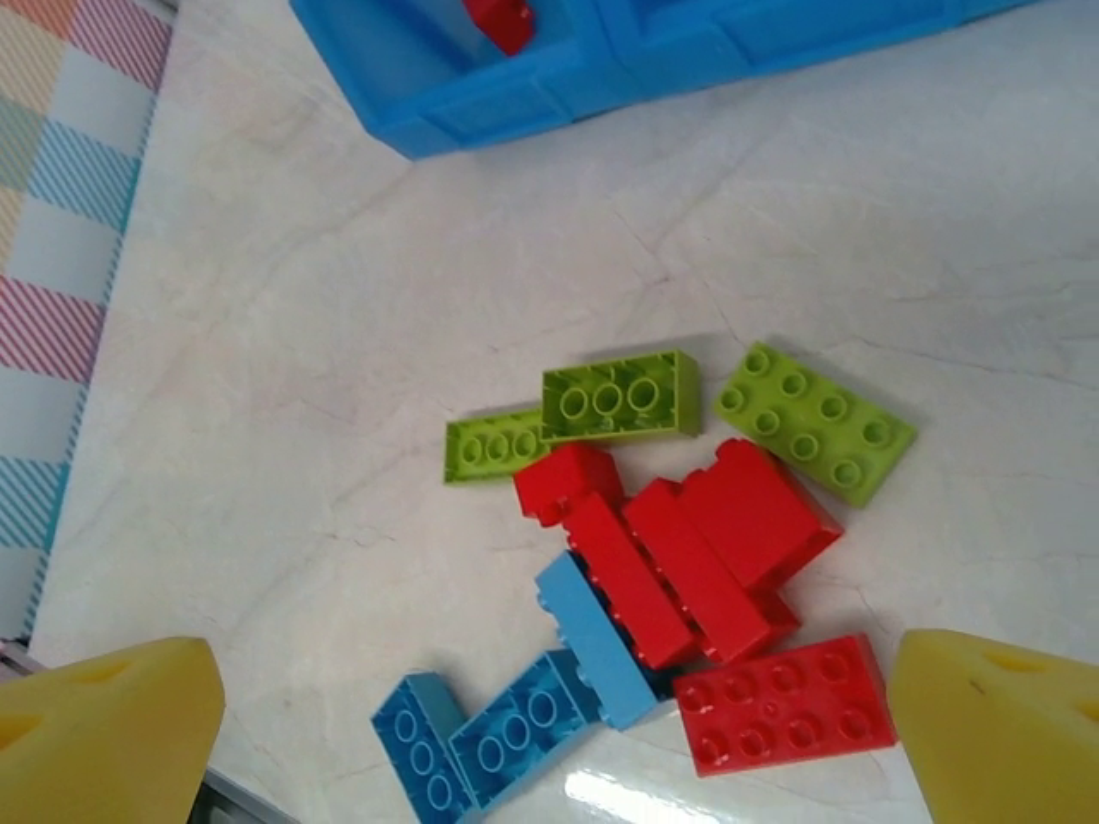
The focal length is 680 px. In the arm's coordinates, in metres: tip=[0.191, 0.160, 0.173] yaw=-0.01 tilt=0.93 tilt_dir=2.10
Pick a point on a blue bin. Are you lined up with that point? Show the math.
Blue bin: pixel (433, 90)
Where the gripper would land if lowered straight down: (823, 638)
Offset right in the image ~ -0.137 m
Offset up in the image ~ 0.251 m
Image right, in the arm's axes = (cos(yaw), sin(yaw)) = (cos(-0.01), sin(-0.01)) = (1.000, -0.010)
Image up, in the arm's axes = (-sin(yaw), cos(yaw)) = (0.010, 1.000)
Move = offset right * image right + offset up * image up = -0.137 * (1.000, -0.010) + 0.251 * (0.010, 1.000) = (-0.134, 0.252) m
New position = tip + move = (0.191, 0.160) + (-0.134, 0.252) = (0.057, 0.412) m
Distance to move = sqrt((-0.134)**2 + 0.252**2) = 0.285 m
Lined up (within 0.02 m)? 0.285 >= 0.02, so no
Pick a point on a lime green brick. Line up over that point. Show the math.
Lime green brick: pixel (490, 447)
Where the gripper would land if lowered straight down: (823, 638)
Offset right in the image ~ -0.139 m
Offset up in the image ~ 0.084 m
Image right, in the arm's axes = (cos(yaw), sin(yaw)) = (cos(-0.01), sin(-0.01)) = (1.000, -0.010)
Image up, in the arm's axes = (-sin(yaw), cos(yaw)) = (0.010, 1.000)
Move = offset right * image right + offset up * image up = -0.139 * (1.000, -0.010) + 0.084 * (0.010, 1.000) = (-0.138, 0.085) m
New position = tip + move = (0.191, 0.160) + (-0.138, 0.085) = (0.053, 0.245) m
Distance to move = sqrt((-0.138)**2 + 0.085**2) = 0.162 m
Already lined up (within 0.02 m)? 0.162 >= 0.02, so no
